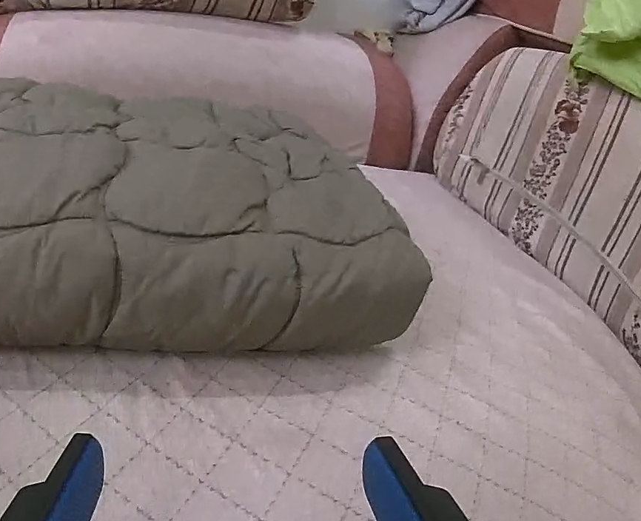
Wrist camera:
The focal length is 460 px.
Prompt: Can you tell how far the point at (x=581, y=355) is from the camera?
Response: 41.7 centimeters

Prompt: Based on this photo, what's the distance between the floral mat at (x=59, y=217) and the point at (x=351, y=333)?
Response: Not in this picture

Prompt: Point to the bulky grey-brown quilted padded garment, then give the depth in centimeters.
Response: (x=63, y=226), 20.7 centimeters

